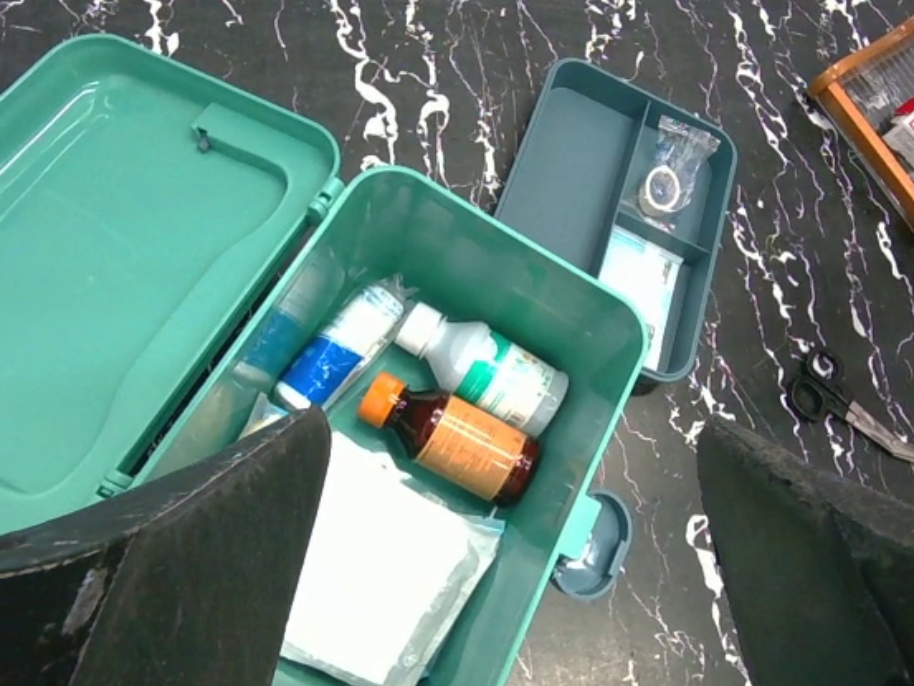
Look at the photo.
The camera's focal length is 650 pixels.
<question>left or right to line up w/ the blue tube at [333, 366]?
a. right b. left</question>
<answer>b. left</answer>
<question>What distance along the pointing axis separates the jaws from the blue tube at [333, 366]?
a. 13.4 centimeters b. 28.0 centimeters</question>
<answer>a. 13.4 centimeters</answer>
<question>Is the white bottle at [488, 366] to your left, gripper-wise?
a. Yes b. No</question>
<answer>a. Yes</answer>
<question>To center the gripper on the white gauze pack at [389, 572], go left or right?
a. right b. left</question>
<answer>b. left</answer>
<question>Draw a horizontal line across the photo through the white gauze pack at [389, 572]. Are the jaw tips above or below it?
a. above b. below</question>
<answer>a. above</answer>
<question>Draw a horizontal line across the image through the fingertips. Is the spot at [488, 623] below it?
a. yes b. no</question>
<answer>a. yes</answer>
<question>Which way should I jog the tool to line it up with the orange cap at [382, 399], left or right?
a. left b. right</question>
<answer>a. left</answer>
